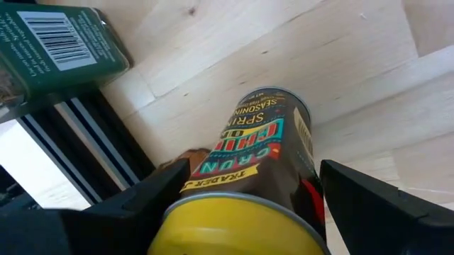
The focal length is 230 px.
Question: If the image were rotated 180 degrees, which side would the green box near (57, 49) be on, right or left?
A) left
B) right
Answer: B)

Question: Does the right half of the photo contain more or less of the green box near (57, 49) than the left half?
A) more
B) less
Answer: B)

